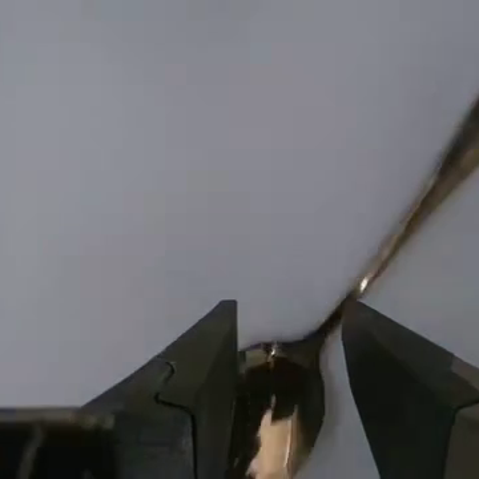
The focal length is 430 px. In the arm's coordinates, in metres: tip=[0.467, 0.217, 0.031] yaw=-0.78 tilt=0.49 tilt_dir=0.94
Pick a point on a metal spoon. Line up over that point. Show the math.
Metal spoon: pixel (281, 383)
Where the gripper would land: (292, 316)
Error right in the picture ≈ -0.004 m
Error up in the picture ≈ -0.021 m
Picture right, in the arm's axes = (cos(yaw), sin(yaw)) = (cos(-0.78), sin(-0.78)) = (0.711, -0.703)
Picture up, in the arm's axes = (-sin(yaw), cos(yaw)) = (0.703, 0.711)
Move = error right × picture right + error up × picture up = -0.004 × (0.711, -0.703) + (-0.021) × (0.703, 0.711) = (-0.018, -0.012) m
New position = tip + move = (0.467, 0.217) + (-0.018, -0.012) = (0.449, 0.205) m
Distance to move = √((-0.018)² + (-0.012)²) = 0.022 m
Lined up already (within 0.02 m)? 0.022 ≥ 0.02, so no
